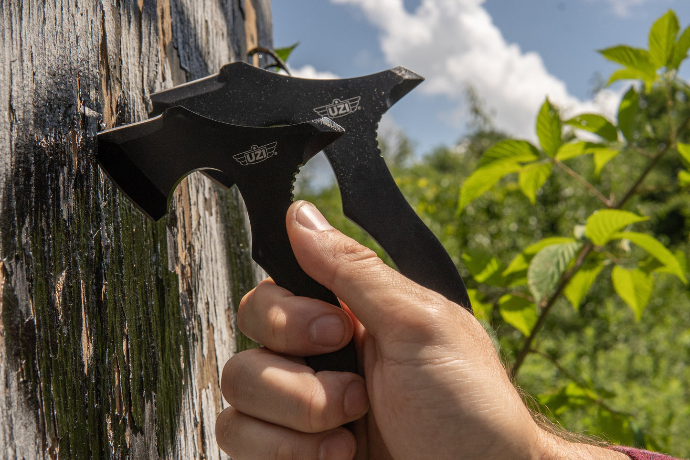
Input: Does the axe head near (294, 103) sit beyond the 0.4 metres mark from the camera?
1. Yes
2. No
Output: 2. No
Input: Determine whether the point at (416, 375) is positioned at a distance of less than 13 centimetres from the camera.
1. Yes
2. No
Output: 2. No
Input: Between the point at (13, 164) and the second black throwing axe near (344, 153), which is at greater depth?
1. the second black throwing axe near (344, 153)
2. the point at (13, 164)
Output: 1. the second black throwing axe near (344, 153)
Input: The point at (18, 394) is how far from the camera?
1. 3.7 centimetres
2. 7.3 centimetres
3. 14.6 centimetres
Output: 3. 14.6 centimetres
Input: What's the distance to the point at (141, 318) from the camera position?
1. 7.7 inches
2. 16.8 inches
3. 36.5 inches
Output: 1. 7.7 inches
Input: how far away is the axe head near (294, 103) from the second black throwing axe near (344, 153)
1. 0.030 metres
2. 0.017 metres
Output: 1. 0.030 metres
